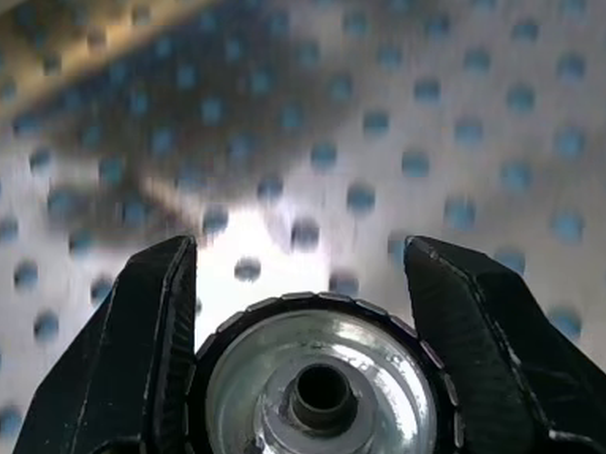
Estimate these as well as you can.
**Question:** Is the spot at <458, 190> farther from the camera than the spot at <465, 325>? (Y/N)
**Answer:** Y

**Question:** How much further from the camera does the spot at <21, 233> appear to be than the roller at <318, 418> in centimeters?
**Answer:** 7.7 centimeters

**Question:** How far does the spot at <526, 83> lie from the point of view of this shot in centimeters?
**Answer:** 16.4 centimeters

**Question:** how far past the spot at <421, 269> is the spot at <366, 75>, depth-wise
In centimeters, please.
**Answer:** 7.6 centimeters

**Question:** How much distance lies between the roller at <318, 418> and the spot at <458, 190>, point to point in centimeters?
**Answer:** 9.0 centimeters

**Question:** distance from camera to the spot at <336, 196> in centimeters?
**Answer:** 15.5 centimeters

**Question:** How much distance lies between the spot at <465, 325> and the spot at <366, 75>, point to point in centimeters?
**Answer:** 10.5 centimeters

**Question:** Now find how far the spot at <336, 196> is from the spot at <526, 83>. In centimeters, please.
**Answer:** 5.8 centimeters

